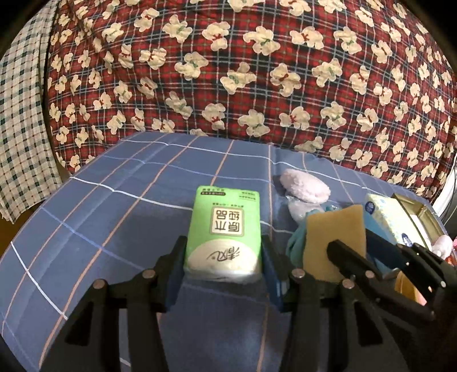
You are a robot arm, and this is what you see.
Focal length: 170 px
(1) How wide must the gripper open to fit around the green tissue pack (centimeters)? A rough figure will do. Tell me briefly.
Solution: Best guess: 5cm.
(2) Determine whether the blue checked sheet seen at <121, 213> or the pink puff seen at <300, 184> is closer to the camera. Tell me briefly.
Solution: Should be the blue checked sheet.
